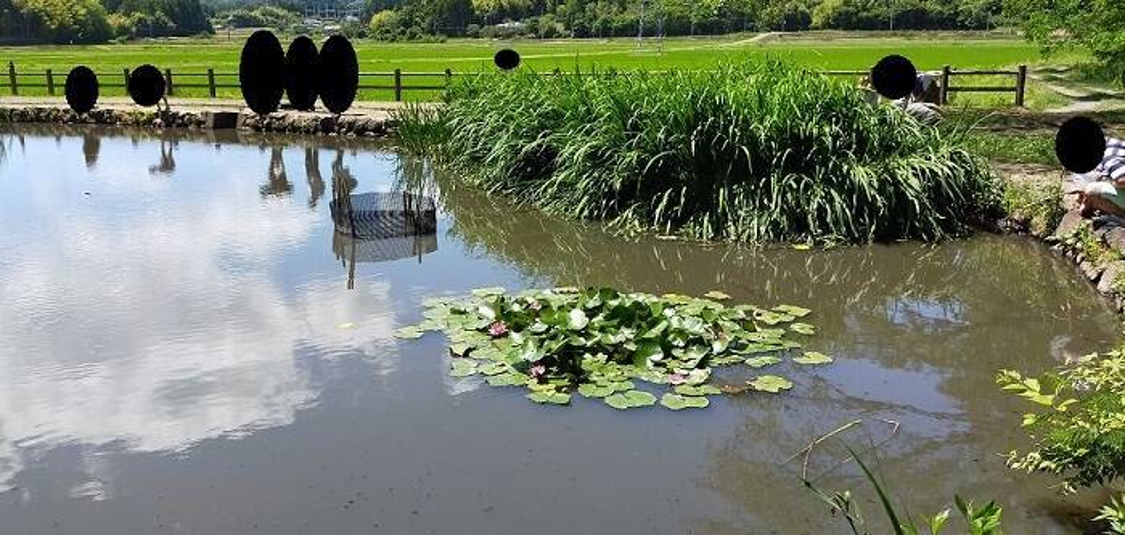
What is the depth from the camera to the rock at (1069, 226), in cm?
892.2
